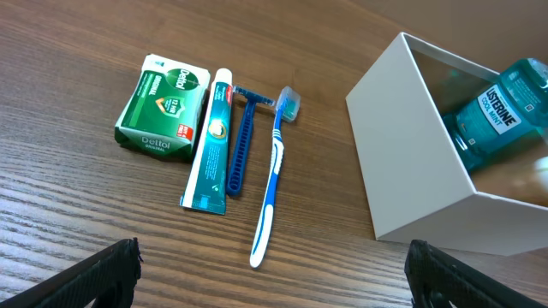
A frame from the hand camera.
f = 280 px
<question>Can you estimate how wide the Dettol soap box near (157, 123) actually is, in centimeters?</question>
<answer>Roughly 5.2cm.</answer>
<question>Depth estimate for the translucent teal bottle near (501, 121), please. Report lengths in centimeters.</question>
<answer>Roughly 30.2cm.</answer>
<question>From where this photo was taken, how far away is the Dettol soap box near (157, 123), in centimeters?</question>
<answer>Roughly 20.5cm.</answer>
